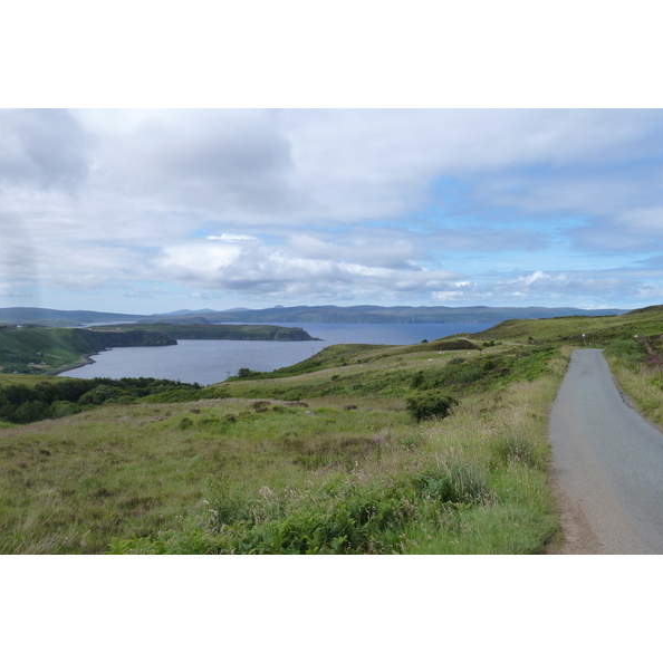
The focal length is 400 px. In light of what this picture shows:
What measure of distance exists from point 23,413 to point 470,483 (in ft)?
172

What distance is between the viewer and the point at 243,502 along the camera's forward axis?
7.31 metres

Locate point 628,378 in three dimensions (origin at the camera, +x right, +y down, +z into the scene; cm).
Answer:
(1651, 265, 2189)

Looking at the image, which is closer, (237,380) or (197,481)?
(197,481)

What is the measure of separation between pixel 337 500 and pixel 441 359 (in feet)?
149

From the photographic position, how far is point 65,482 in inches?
440

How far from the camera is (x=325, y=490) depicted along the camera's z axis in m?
6.99

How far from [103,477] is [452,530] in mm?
11171

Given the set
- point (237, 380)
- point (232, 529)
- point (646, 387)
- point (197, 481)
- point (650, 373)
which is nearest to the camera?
point (232, 529)

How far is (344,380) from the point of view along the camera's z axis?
157 feet

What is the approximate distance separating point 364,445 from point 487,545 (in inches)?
377

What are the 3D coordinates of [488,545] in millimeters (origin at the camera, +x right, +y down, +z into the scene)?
(1734, 2368, 4364)

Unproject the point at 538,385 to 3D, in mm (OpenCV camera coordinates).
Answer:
(10273, 2704, 19577)

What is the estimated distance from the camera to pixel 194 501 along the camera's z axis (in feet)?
30.8

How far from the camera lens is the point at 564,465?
8.49m

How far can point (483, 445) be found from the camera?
8894 mm

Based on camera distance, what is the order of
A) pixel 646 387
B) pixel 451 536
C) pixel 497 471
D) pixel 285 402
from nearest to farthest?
pixel 451 536 < pixel 497 471 < pixel 646 387 < pixel 285 402

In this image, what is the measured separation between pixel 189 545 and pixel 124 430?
18.0 metres

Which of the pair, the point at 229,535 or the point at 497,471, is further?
the point at 497,471

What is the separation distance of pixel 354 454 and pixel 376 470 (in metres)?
4.92

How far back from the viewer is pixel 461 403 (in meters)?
19.8

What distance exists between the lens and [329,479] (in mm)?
8364
